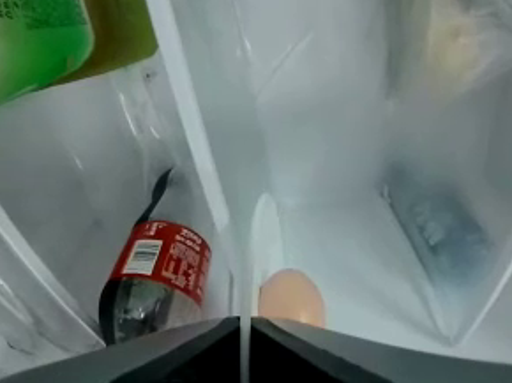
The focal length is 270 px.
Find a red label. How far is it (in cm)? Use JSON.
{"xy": [166, 253], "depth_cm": 25.7}
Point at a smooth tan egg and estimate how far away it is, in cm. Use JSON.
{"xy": [292, 297], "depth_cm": 14.3}
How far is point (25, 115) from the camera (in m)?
0.312
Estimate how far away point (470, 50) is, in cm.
21.6
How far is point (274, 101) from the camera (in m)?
0.372
